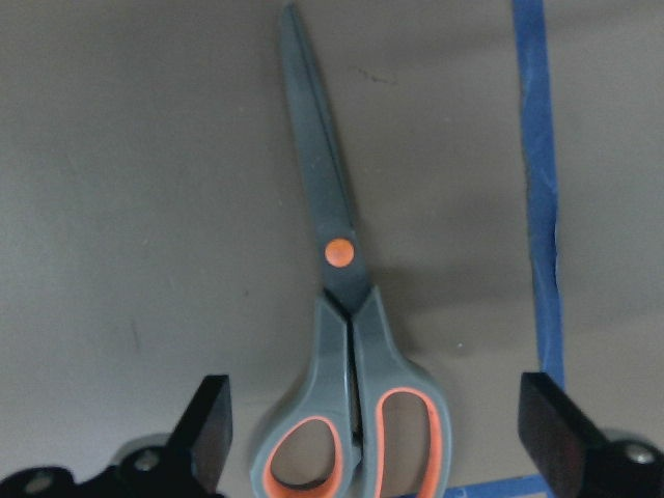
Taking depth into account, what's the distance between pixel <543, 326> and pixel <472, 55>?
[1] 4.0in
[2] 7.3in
1
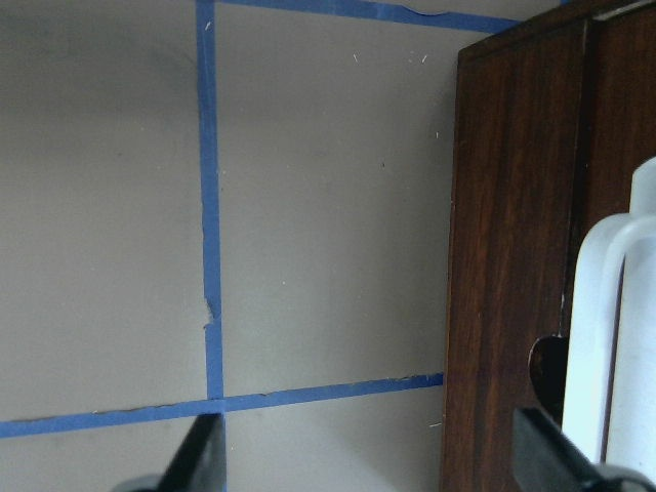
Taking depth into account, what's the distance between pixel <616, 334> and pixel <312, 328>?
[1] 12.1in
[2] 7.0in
2
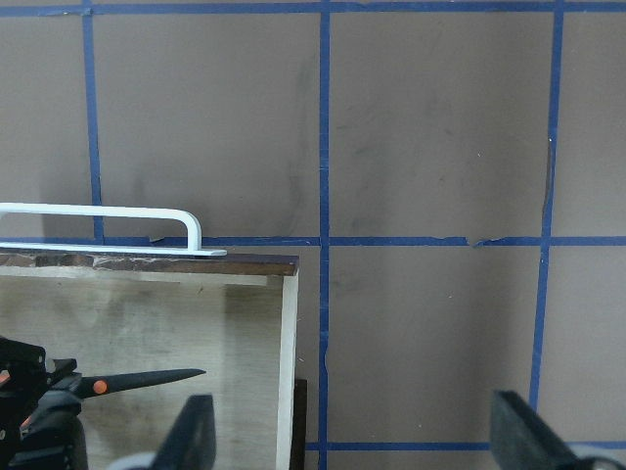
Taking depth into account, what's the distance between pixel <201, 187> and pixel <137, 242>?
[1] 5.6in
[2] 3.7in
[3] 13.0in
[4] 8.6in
2
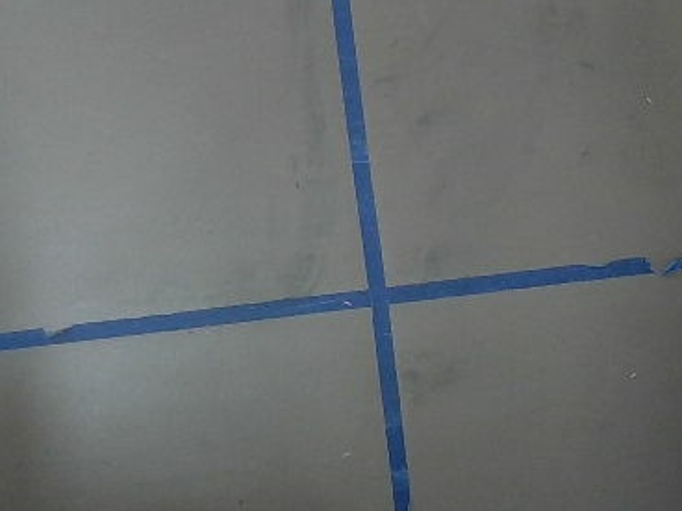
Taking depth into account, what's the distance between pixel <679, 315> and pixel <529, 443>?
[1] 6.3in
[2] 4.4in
2
